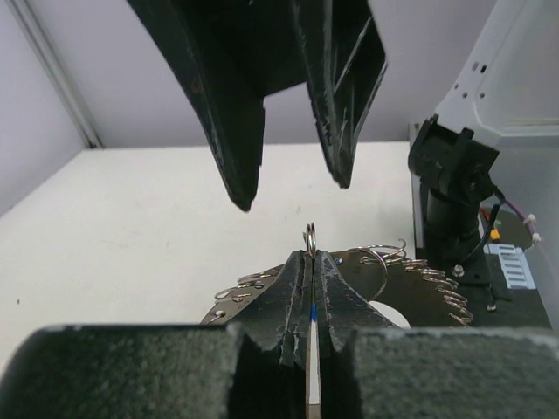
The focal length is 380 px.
the spot at (267, 235) vs the spot at (155, 195) closest - The spot at (267, 235).
greater camera distance (the spot at (198, 286), the spot at (196, 170)) - The spot at (196, 170).
the spot at (105, 400) vs the spot at (24, 45) closest - The spot at (105, 400).
the spot at (308, 169) depth value - 65.1 cm.
the spot at (155, 195) to the spot at (198, 286) straight line - 24.4 cm.
